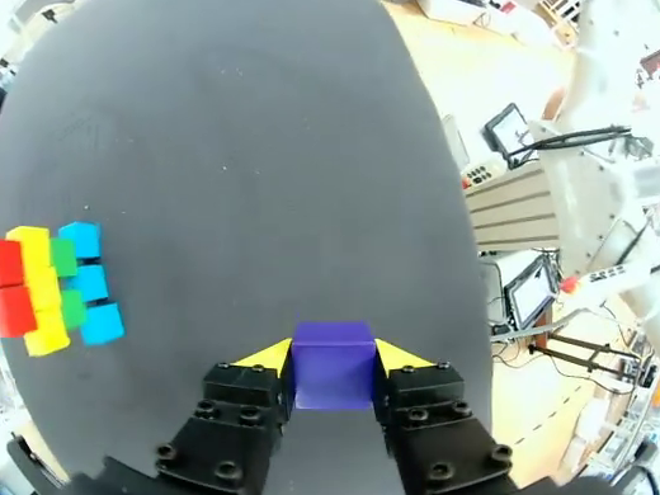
How far off is the table at [231, 123] from whoever took this picture?
1) 19.4cm 2) 35.8cm
Answer: 1)
At what distance from the camera does point [475, 347] appear?
1) 10.6cm 2) 21.8cm 3) 44.9cm
Answer: 2)
How far away from the viewer does the purple cube at [335, 375] sit?
1) 2.2cm 2) 4.7cm 3) 9.8cm 4) 1.1cm
Answer: 3)
Compute the norm of the vector from the purple cube at [335, 375] to point [241, 168].
1) 11.2cm 2) 5.2cm 3) 16.5cm 4) 7.7cm
Answer: 3)
What distance separates point [377, 268] from the table at [231, 123]?
1) 16.8cm 2) 9.7cm 3) 5.6cm
Answer: 1)
Which has the larger depth value, point [185, 361] or point [542, 111]?
1) point [185, 361] 2) point [542, 111]
Answer: 2)
